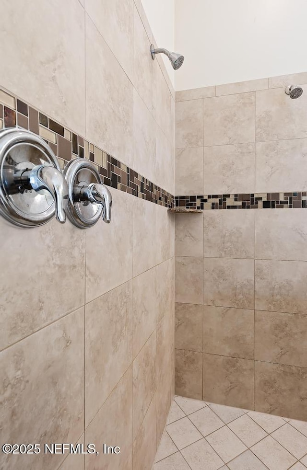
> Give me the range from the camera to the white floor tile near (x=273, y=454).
Around 1.31 metres
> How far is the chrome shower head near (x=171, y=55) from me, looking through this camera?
Around 1.14 metres
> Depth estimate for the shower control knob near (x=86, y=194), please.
Around 0.63 metres
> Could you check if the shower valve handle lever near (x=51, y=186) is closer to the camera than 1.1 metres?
Yes
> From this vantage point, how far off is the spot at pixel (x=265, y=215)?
Around 1.55 metres
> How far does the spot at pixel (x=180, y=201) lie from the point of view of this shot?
Around 1.69 metres
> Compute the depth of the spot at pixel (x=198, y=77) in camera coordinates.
Around 1.62 metres
